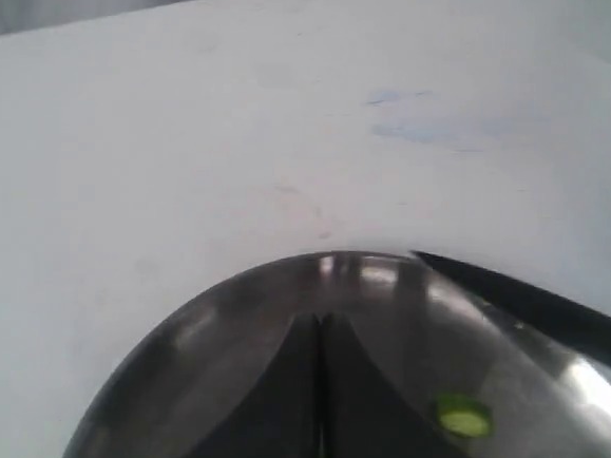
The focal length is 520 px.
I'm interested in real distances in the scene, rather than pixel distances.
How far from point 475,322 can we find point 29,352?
0.216 metres

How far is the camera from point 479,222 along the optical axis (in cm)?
32.2

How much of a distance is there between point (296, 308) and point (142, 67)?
23.2 cm

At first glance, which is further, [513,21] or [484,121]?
[513,21]

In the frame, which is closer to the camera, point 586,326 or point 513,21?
point 586,326

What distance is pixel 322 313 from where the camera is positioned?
26.9 cm

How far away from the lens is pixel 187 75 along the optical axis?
0.384 m

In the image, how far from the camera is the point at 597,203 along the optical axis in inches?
13.65

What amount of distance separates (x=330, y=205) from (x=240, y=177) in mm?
60

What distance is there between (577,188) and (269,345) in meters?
0.239

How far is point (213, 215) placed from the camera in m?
0.306

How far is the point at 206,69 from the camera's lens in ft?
1.280

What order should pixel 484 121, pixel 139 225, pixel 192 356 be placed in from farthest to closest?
pixel 484 121 > pixel 139 225 > pixel 192 356

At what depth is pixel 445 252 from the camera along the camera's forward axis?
30.3cm

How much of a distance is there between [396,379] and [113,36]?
33.7 cm

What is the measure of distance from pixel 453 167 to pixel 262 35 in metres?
0.196

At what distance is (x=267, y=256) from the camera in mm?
288

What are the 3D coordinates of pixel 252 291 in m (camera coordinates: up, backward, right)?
(-0.032, -0.269, -0.027)

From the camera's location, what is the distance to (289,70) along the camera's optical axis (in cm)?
40.0

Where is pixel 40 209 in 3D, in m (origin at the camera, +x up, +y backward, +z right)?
(0.011, -0.295, -0.148)

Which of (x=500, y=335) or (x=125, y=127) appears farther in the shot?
(x=125, y=127)

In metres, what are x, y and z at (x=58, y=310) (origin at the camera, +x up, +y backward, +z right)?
(-0.040, -0.258, -0.120)

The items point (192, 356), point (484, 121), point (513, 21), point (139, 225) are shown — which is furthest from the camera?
point (513, 21)
